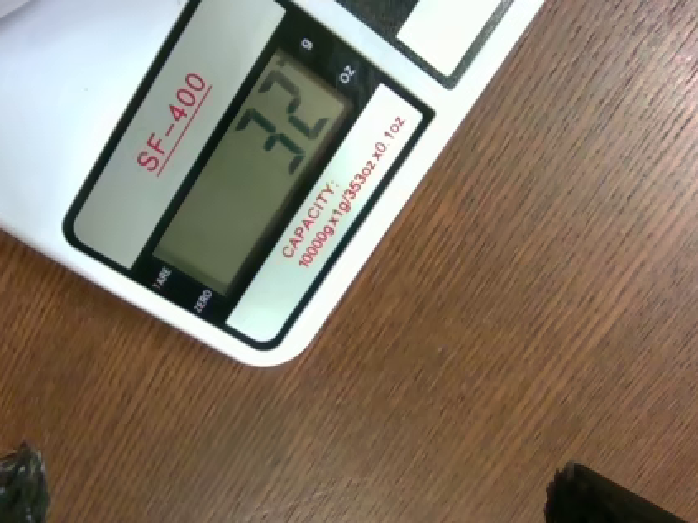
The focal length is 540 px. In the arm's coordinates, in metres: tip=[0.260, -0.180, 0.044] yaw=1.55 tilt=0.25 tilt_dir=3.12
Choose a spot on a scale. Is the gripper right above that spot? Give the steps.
Scale: at (194, 141)
Going straight down, the gripper lands at: (304, 381)
Error right in the picture ≈ -0.023 m
Error up in the picture ≈ 0.063 m
Picture right, in the arm's axes = (cos(yaw), sin(yaw)) = (cos(1.55), sin(1.55)) = (0.021, 1.000)
Picture up, in the arm's axes = (-sin(yaw), cos(yaw)) = (-1.000, 0.021)
Move = error right * picture right + error up * picture up = -0.023 * (0.021, 1.000) + 0.063 * (-1.000, 0.021) = (-0.063, -0.022) m
New position = tip + move = (0.260, -0.180) + (-0.063, -0.022) = (0.197, -0.202) m
Length of the move = sqrt((-0.063)^2 + (-0.022)^2) = 0.067 m
Lined up (within 0.02 m)? 0.067 >= 0.02, so no
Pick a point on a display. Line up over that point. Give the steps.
Display: at (282, 129)
Going straight down, the gripper lands at: (304, 381)
Error right in the picture ≈ -0.005 m
Error up in the picture ≈ 0.065 m
Picture right, in the arm's axes = (cos(yaw), sin(yaw)) = (cos(1.55), sin(1.55)) = (0.021, 1.000)
Picture up, in the arm's axes = (-sin(yaw), cos(yaw)) = (-1.000, 0.021)
Move = error right * picture right + error up * picture up = -0.005 * (0.021, 1.000) + 0.065 * (-1.000, 0.021) = (-0.065, -0.004) m
New position = tip + move = (0.260, -0.180) + (-0.065, -0.004) = (0.195, -0.184) m
Length of the move = sqrt((-0.065)^2 + (-0.004)^2) = 0.065 m
Lined up to begin with (within 0.02 m)? 0.065 >= 0.02, so no
